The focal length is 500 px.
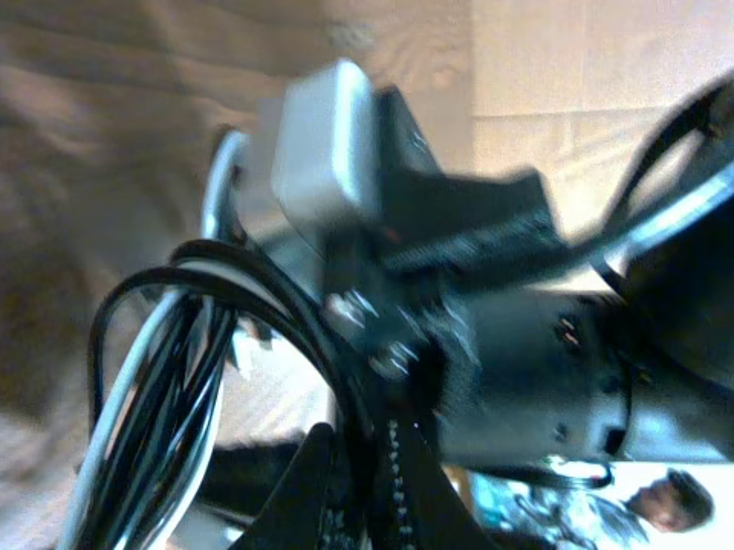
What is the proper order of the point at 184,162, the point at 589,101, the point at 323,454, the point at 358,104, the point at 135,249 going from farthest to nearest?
the point at 589,101
the point at 184,162
the point at 135,249
the point at 358,104
the point at 323,454

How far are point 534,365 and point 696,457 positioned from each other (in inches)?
2.40

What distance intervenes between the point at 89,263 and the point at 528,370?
148 millimetres

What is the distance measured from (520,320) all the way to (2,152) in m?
0.158

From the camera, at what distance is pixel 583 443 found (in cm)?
14.2

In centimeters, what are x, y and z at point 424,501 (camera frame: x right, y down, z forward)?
(0.7, 3.0, 6.4)

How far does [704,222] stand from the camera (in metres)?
0.104

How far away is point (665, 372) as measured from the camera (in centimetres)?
13.7

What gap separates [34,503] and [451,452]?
0.133 meters

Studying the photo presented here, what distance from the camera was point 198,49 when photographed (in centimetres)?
21.4

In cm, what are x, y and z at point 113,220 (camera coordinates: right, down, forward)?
(-9.2, -2.0, 17.9)

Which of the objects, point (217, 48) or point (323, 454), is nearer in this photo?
point (323, 454)

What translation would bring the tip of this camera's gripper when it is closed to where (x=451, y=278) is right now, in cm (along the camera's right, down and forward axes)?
(1.8, -3.3, 0.2)

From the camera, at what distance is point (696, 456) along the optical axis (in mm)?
147

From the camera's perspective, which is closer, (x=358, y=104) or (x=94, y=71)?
(x=358, y=104)

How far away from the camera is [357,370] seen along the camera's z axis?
98mm

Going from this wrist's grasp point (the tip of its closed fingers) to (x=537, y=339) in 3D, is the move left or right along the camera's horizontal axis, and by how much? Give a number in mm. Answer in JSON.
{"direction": "right", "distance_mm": 49}

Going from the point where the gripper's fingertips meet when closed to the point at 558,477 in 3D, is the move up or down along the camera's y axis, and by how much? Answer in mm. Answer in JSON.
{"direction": "down", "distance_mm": 33}

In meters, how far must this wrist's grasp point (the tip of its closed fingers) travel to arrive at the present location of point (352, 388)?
0.012

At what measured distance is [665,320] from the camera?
0.122 metres

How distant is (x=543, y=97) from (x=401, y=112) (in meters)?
1.016

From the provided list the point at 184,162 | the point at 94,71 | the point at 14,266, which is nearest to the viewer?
the point at 14,266

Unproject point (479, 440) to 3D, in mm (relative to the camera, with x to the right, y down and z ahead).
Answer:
(32, 48, 142)

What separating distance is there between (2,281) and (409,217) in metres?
0.126

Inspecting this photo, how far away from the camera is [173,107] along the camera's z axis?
0.203 meters

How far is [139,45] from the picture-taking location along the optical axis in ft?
0.607

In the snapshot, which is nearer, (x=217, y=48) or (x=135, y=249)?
(x=135, y=249)
